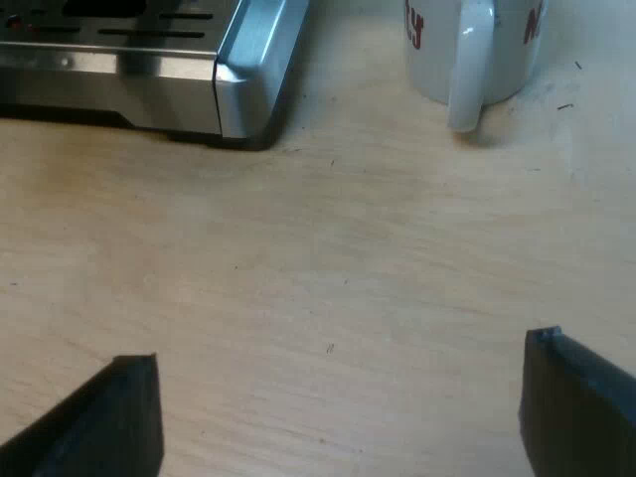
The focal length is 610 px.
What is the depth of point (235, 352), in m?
0.302
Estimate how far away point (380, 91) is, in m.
0.385
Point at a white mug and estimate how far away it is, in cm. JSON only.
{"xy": [477, 45], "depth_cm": 29.4}
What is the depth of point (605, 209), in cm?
32.2
